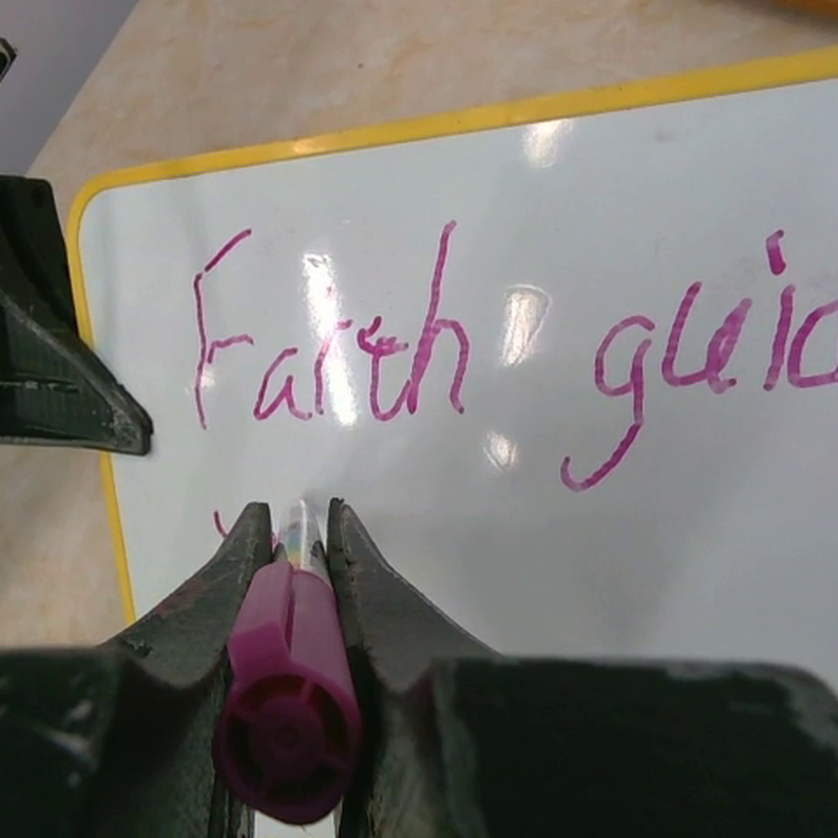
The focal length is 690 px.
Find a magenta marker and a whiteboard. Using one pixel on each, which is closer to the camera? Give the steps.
Magenta marker: at (290, 725), depth ≈ 7.0 cm
Whiteboard: at (589, 400), depth ≈ 17.1 cm
Compare the depths: 7.0 < 17.1
Closer to the camera: magenta marker
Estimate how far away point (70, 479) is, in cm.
46.7
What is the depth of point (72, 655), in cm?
3.7
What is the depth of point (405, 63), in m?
0.467
